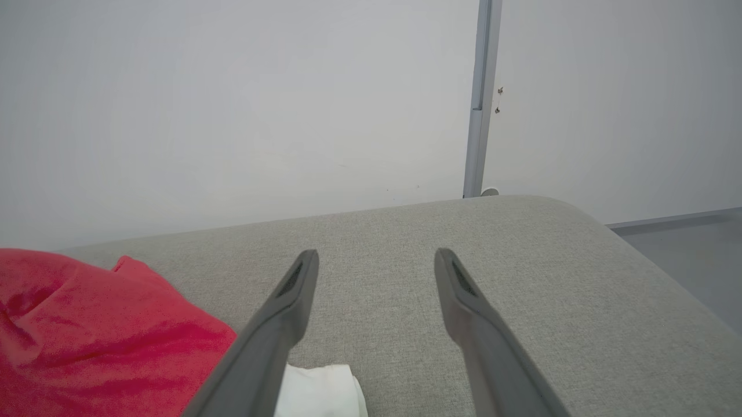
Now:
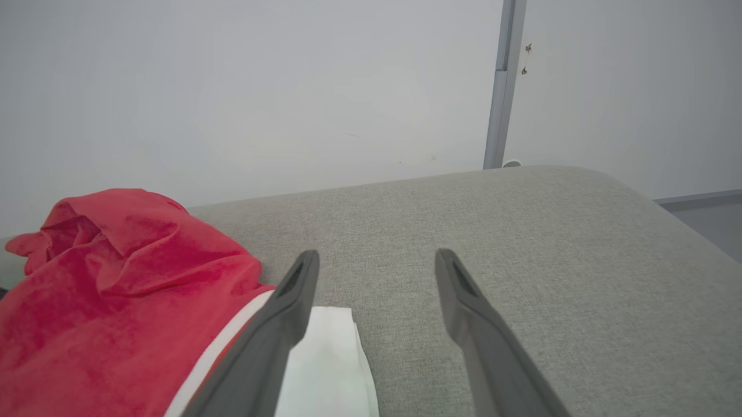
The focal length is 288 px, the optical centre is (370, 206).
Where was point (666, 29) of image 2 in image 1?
[622, 73]
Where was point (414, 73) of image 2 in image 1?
[399, 112]
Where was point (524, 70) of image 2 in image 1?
[497, 110]
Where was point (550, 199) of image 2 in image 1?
[515, 226]
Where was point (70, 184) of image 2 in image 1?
[76, 208]
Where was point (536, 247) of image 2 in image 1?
[499, 268]
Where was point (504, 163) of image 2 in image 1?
[482, 191]
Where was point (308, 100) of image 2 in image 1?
[305, 135]
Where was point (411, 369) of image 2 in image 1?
[391, 370]
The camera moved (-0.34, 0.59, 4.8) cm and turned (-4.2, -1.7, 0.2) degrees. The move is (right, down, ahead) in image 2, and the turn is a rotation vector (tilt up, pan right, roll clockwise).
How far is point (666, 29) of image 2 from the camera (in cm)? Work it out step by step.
In image 1: (622, 73)
Lens distortion: too large to triangulate
Depth by eye: about 50.9 cm
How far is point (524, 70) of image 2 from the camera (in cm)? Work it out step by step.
In image 1: (497, 110)
Lens distortion: small
Corrected for the turn = (497, 110) rotated by (4.2, 1.7, -0.2) degrees = (511, 84)
Disparity in y = 84 - 70 = 14 px
Pixels from centre = 84 - 206 = -122 px
Depth = (focal length * move down - pixels from centre * move ahead) / disparity = (288 * 0.59 - (-122) * 4.8) / 14 = (169.92 - (-585.6)) / 14 = 755.52 / 14 = 54.0 cm
